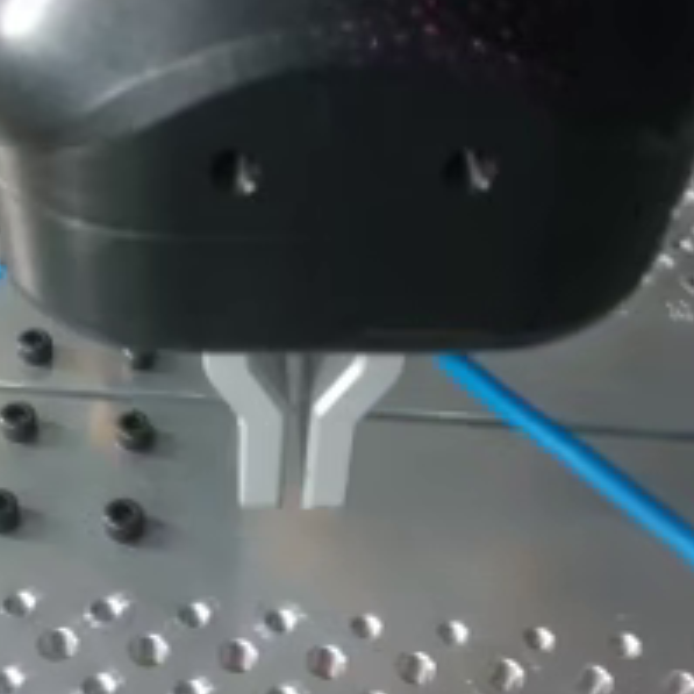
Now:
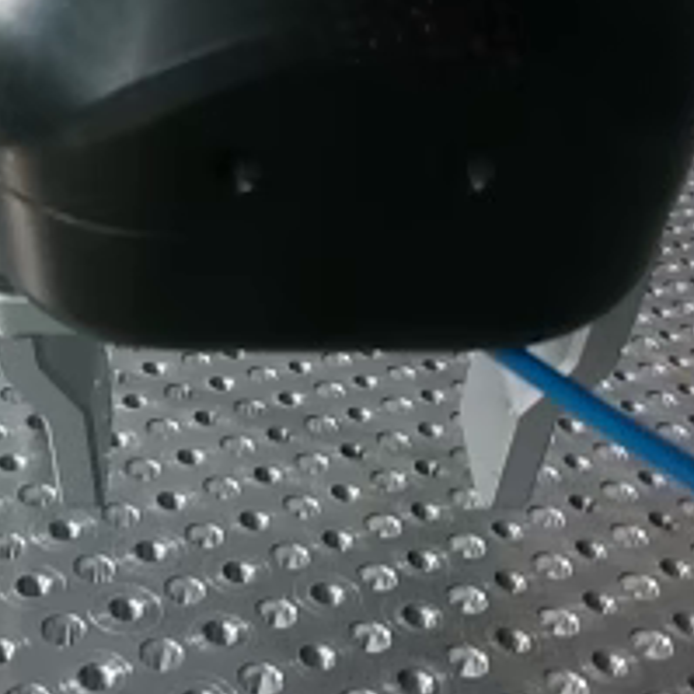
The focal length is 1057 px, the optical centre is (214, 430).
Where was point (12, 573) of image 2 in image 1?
out of view
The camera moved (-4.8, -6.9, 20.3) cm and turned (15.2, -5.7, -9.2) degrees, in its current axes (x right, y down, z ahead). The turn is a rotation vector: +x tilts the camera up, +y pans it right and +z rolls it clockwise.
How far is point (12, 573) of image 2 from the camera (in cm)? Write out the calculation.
In image 1: out of view, so can't triangulate
Depth by eye: about 22.2 cm
